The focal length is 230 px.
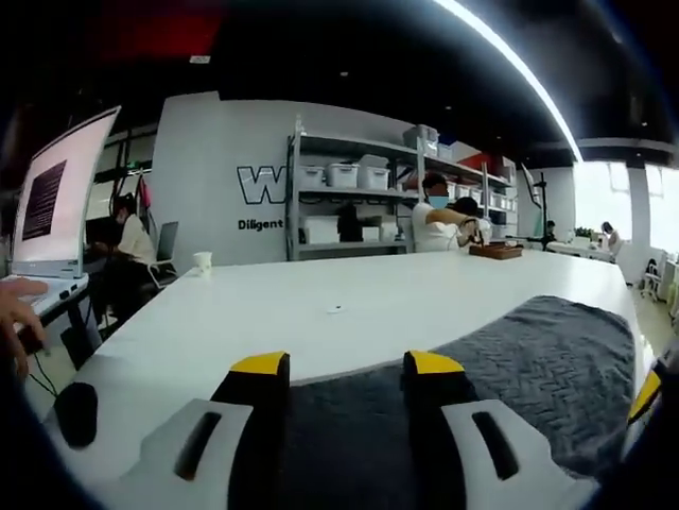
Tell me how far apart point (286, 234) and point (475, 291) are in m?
2.388

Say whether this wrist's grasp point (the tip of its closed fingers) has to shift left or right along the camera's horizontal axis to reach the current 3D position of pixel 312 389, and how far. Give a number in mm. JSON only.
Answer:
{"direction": "left", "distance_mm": 30}

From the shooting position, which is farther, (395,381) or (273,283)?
(273,283)

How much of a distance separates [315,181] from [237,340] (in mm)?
2120

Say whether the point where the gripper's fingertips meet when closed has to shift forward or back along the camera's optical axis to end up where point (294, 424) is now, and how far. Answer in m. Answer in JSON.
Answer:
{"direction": "forward", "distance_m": 0.033}

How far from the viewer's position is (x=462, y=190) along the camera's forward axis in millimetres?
2906

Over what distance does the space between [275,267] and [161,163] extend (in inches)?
87.47

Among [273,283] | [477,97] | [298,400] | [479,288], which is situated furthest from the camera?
[477,97]

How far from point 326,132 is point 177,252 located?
7.700 feet

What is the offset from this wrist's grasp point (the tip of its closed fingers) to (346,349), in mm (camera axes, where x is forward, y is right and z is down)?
(183, 7, 86)

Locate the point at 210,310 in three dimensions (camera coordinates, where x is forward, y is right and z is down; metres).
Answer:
(0.418, -0.289, 0.121)

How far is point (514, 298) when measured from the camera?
456mm

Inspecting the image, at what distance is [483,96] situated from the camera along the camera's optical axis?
6.848ft

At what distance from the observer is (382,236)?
273.6cm

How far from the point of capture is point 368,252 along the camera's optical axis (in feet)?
10.185

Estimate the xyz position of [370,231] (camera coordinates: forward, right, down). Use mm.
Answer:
(2673, 328, -286)

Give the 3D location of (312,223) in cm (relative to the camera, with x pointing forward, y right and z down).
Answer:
(231.2, -32.1, -32.5)

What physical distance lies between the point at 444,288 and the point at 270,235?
2327 millimetres

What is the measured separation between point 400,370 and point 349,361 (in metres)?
0.070

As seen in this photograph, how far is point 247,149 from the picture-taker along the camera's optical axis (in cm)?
229.0

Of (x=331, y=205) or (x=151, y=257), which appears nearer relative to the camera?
(x=151, y=257)

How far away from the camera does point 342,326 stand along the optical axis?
382 millimetres

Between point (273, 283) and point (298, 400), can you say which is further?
point (273, 283)

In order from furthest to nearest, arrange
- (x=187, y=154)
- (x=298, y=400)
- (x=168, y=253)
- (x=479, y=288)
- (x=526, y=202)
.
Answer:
1. (x=526, y=202)
2. (x=187, y=154)
3. (x=168, y=253)
4. (x=479, y=288)
5. (x=298, y=400)

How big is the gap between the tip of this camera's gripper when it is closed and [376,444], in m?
0.110

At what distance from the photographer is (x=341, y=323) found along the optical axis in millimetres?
396

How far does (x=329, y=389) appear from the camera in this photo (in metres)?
0.209
